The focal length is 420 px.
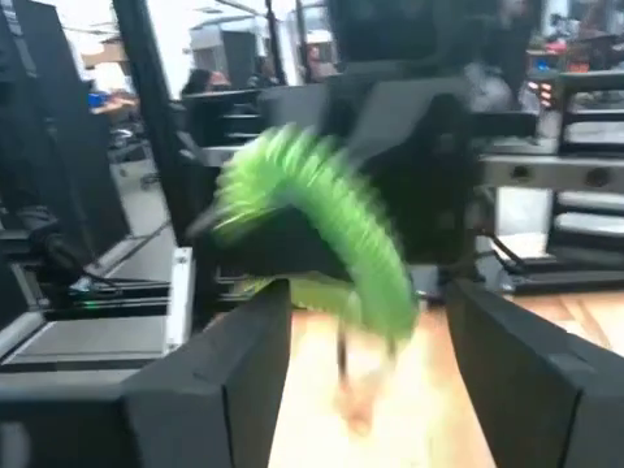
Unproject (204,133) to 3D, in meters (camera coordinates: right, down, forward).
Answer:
(-0.051, -0.048, 0.204)

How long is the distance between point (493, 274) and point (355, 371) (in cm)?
25.5

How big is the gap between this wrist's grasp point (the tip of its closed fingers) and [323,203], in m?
0.029

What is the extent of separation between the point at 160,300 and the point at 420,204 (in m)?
0.664

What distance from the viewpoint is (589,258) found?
0.476 ft

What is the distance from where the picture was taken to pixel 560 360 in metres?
0.064

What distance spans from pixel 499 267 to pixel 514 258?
27 mm

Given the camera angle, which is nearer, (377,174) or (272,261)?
(272,261)

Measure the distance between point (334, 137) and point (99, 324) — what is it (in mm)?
704

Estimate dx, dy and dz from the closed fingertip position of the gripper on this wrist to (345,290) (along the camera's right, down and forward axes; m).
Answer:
(-0.005, -0.003, 0.009)

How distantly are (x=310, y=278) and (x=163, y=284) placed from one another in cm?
72.6

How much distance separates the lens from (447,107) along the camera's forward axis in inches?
5.36

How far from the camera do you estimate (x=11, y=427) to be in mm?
35

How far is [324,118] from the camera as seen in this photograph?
161mm

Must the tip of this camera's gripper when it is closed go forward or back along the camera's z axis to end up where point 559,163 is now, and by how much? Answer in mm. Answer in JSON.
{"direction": "forward", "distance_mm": 27}

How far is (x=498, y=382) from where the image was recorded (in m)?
0.079

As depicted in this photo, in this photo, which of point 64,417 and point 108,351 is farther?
point 108,351

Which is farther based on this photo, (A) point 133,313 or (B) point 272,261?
(A) point 133,313

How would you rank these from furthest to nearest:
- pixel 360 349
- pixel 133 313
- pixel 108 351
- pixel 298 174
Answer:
pixel 133 313 > pixel 108 351 > pixel 360 349 > pixel 298 174

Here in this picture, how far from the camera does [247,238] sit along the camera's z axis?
0.360ft

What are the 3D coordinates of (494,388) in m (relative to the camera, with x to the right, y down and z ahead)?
(0.036, 0.030, 0.081)

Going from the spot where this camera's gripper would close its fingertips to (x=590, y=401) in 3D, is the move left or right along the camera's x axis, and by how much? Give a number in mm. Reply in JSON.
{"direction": "right", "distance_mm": 24}

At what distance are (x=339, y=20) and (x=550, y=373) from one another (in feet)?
0.521

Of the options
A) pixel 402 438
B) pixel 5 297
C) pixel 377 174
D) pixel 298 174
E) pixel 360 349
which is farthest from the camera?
pixel 5 297

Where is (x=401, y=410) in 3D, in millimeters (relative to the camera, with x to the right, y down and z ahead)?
(90, 178, 423)

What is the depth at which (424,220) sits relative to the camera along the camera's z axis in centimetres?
14.5

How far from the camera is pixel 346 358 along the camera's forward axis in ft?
1.703
